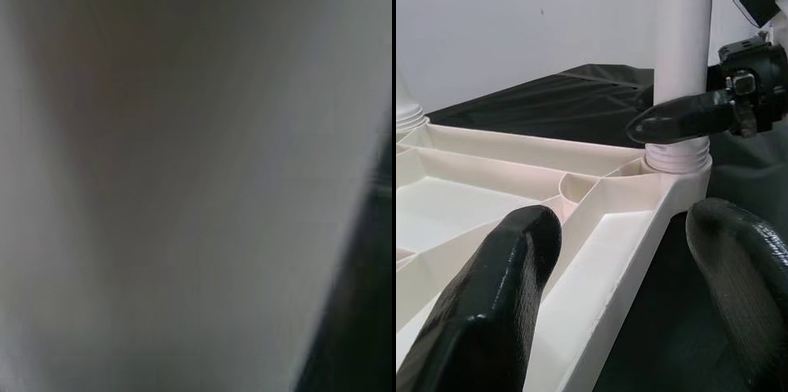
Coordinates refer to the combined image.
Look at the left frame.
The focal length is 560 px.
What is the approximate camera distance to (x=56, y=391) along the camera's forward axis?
2.27 inches

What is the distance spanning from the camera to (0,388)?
0.06 m

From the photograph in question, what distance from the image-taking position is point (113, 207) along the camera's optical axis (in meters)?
0.05

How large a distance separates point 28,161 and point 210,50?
0.02 meters

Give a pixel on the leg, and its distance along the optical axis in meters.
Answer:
(125, 130), 0.048 meters

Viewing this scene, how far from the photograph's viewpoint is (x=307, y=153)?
5.5 cm

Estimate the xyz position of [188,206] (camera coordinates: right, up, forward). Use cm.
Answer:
(-0.1, -0.1, 5.3)

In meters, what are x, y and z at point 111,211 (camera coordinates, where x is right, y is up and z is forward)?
(-0.008, -0.002, 0.053)

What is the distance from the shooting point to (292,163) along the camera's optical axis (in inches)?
2.16

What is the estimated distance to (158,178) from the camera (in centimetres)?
5.1

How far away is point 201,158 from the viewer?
51mm

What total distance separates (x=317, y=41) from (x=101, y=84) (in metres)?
0.02

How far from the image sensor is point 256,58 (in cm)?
4.6
